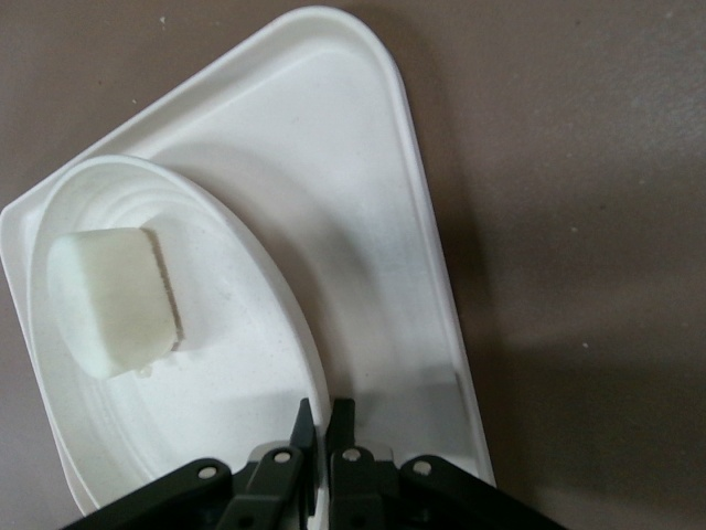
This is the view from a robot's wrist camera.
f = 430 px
**Is the camera more than 4 inches away from the spot at pixel <191, 433>? Answer yes or no.**
Yes

**Is the camera more than 9.1 inches away from the spot at pixel <340, 218>? Answer yes or no.**
No

**Is the camera more than 2.6 inches away from the spot at pixel <517, 183>? Answer yes or no.**
Yes

**Is the camera more than 2 inches away from the spot at pixel <253, 71>? Answer yes or no.**
Yes

**Is the camera more than 10 inches away from the spot at pixel <215, 401>? Answer yes or no.**
No

**Is the camera more than 20 inches away from the spot at pixel <43, 264>? Answer yes or no.**
No

**Please report the distance between the lens and the spot at pixel <576, 104>. I need it in inches.**
By my estimate, the spot at pixel <576, 104> is 4.2 inches from the camera.

**distance from the spot at pixel <215, 401> to the spot at pixel <576, 104>, in inches?**
The spot at pixel <215, 401> and the spot at pixel <576, 104> sit about 7.2 inches from each other.

